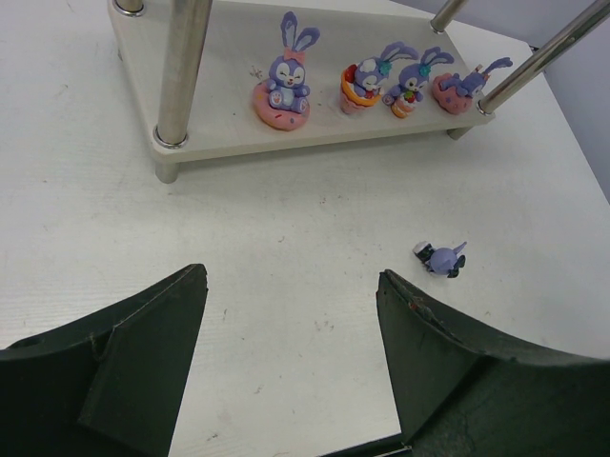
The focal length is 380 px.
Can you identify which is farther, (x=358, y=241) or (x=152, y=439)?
(x=358, y=241)

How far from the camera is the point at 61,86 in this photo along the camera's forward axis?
1.258 ft

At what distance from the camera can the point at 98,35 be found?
0.423 meters

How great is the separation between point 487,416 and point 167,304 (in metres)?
0.084

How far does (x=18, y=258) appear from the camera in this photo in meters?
0.312

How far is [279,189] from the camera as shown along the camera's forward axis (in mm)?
438

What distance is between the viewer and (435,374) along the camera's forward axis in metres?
0.085

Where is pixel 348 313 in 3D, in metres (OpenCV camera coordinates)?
(0.050, 0.088, 0.410)

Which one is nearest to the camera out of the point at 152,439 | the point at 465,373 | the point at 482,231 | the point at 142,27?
the point at 465,373

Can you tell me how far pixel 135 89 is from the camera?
343mm

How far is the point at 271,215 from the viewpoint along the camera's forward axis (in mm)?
421

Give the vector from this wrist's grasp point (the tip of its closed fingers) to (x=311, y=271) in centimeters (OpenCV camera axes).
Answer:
(1.4, 2.6, 26.3)

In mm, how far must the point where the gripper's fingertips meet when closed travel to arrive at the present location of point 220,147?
237

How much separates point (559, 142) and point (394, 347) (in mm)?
816

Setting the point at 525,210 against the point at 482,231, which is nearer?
the point at 482,231

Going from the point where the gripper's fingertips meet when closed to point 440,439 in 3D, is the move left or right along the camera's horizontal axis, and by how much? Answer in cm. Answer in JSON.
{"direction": "right", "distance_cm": 3.5}

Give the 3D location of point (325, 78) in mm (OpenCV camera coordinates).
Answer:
(27, -184, 445)

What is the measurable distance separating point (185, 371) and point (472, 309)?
442 millimetres

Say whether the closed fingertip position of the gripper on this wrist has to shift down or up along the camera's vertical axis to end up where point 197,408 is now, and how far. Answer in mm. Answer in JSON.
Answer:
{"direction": "down", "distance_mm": 135}

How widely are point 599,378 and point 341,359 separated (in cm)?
36.4

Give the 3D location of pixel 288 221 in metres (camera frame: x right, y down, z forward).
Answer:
(-0.017, -0.013, 0.426)

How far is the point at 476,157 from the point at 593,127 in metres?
0.403

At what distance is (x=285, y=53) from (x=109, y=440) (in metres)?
0.353

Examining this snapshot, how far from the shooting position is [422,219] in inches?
20.03

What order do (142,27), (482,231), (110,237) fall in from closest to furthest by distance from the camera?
(110,237)
(142,27)
(482,231)

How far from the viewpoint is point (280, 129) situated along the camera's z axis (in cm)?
38.7

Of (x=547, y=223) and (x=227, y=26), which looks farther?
(x=547, y=223)
